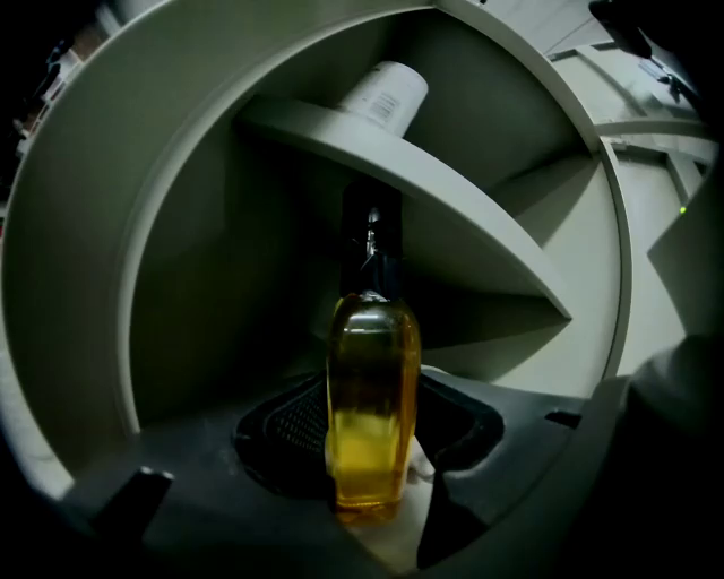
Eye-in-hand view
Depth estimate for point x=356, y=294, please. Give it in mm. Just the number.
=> 78
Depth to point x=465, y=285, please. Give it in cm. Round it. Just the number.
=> 23
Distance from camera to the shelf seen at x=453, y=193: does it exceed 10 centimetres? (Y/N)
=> N
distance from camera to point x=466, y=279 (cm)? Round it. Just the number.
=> 20
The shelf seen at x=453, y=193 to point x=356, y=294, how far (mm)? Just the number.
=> 65
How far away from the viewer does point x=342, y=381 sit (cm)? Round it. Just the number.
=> 7
